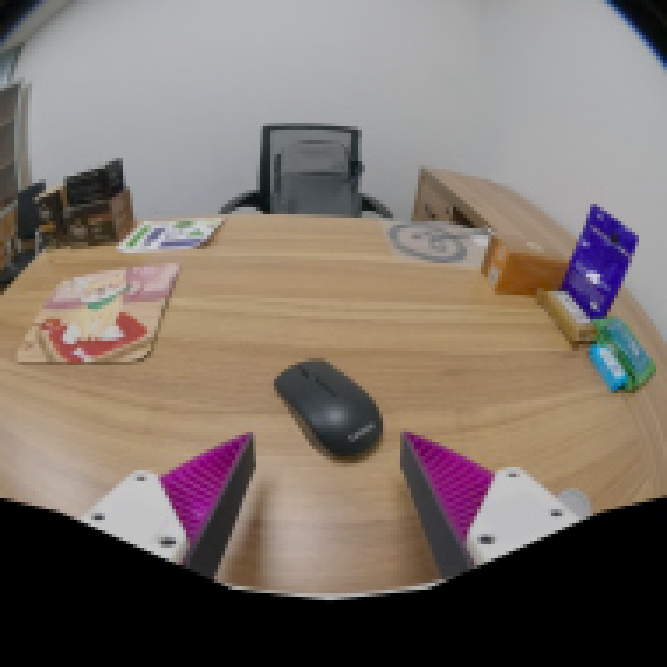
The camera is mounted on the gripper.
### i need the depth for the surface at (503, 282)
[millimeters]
433 millimeters

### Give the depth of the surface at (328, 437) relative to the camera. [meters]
0.228 meters

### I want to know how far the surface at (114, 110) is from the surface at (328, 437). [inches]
83.5 inches

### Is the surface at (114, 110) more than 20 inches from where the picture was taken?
Yep

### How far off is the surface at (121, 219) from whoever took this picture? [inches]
19.1 inches

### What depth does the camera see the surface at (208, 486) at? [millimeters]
105 millimeters

